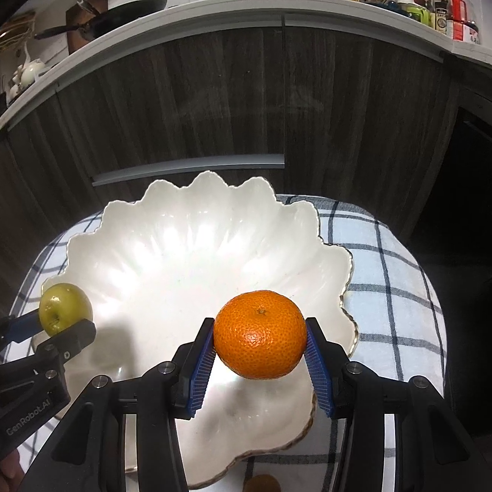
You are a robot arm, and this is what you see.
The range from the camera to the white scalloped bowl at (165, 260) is 25 centimeters.
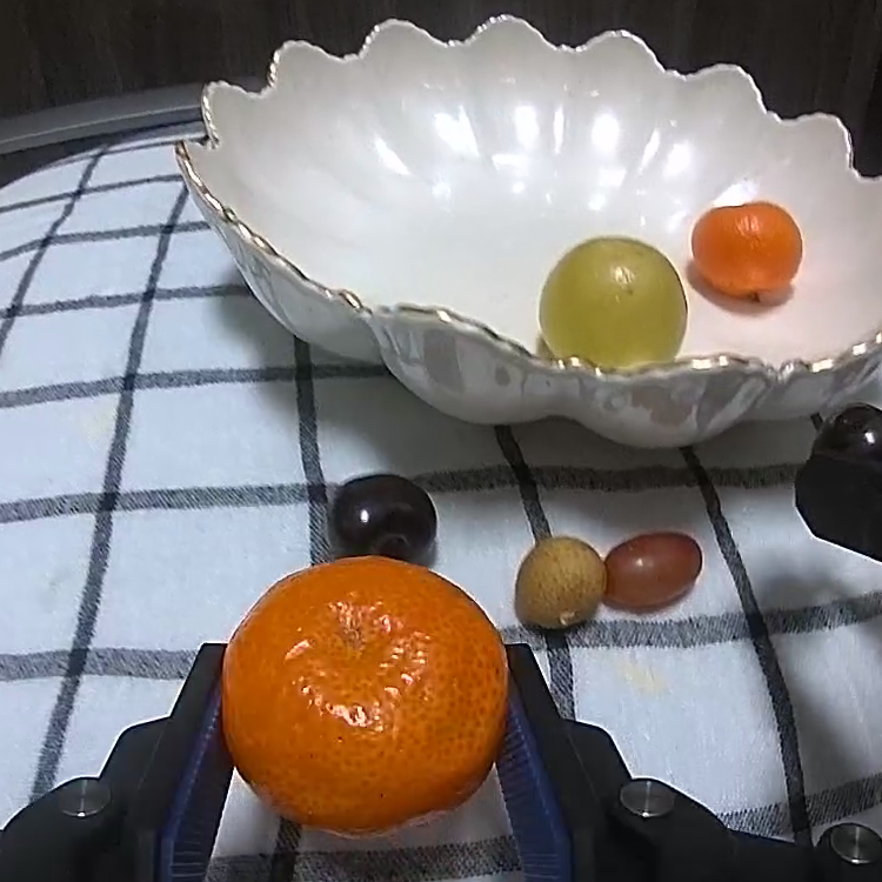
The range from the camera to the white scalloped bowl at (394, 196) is 31 centimeters.
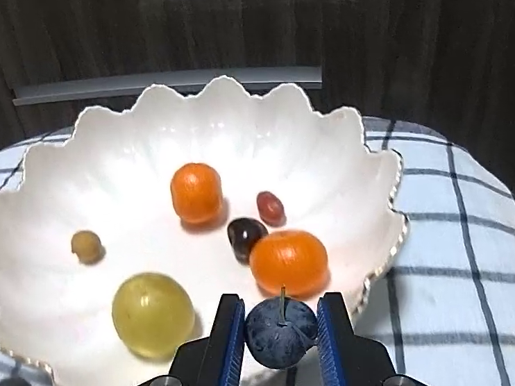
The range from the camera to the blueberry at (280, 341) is 11 centimeters.
